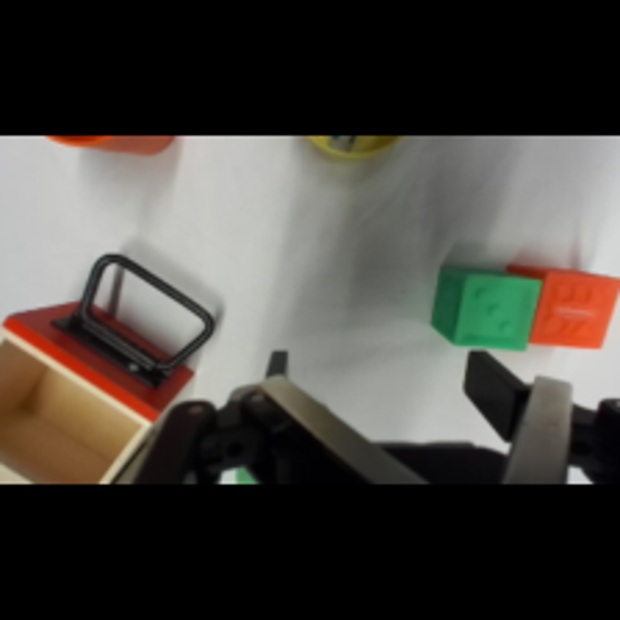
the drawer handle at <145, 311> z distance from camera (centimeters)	30
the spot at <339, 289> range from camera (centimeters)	29
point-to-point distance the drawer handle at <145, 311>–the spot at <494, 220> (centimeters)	31
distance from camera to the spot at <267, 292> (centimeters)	29
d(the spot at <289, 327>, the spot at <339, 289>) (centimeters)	6
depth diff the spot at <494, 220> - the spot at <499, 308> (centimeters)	4
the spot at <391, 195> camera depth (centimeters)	27
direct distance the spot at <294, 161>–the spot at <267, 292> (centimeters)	11
